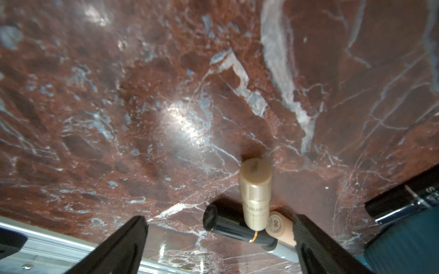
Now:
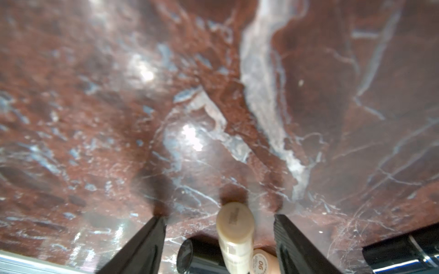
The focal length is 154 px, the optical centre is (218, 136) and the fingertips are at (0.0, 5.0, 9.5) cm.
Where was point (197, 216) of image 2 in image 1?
[220, 177]
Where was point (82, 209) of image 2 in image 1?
[124, 177]
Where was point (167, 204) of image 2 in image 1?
[196, 165]
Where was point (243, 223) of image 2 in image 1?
[262, 171]
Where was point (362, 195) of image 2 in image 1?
[359, 144]
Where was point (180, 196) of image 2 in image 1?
[207, 155]
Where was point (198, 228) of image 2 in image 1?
[221, 191]
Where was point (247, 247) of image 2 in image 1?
[266, 192]
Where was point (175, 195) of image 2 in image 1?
[203, 155]
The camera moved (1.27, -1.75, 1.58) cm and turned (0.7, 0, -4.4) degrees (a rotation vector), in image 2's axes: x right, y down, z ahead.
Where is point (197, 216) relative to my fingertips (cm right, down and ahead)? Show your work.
Same point in image 1: (220, 177)
Lens distortion: small
Corrected for the turn = (220, 177) rotated by (-0.7, 0, 4.4) degrees = (217, 179)
Disparity in y = 179 - 216 = -37 px
Pixels from centre = 179 - 136 = 43 px
Depth = (focal length * move down - pixels from centre * move ahead) / disparity = (154 * (-1.75) - 43 * 1.58) / (-37) = (-269.5 - 67.94) / (-37) = -337.44 / (-37) = 9.1 cm
Right of the camera: about -1.2 cm
Down from the camera: about 4.5 cm
Offset = (right, down, depth) - fingertips = (-1.2, 4.5, 9.1) - (0.0, 5.0, 9.5) = (-1.2, -0.5, -0.4) cm
Would the fingertips close on that exact spot? yes
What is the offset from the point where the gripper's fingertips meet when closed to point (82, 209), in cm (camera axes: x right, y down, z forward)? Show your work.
Same point in image 1: (124, 177)
Lens distortion: small
Corrected for the turn = (124, 177) rotated by (-0.7, 0, 4.4) degrees = (121, 172)
Disparity in x = 121 - 82 = 39 px
Pixels from centre = 121 - 218 = -97 px
Depth = (focal length * move right - pixels from centre * move ahead) / disparity = (154 * 1.27 - (-97) * 1.58) / 39 = (195.58 - (-153.26)) / 39 = 348.84 / 39 = 8.9 cm
Right of the camera: about -7.9 cm
Down from the camera: about 4.0 cm
Offset = (right, down, depth) - fingertips = (-7.9, 4.0, 8.9) - (0.0, 5.0, 9.5) = (-7.9, -1.0, -0.6) cm
Would the fingertips close on that exact spot? no
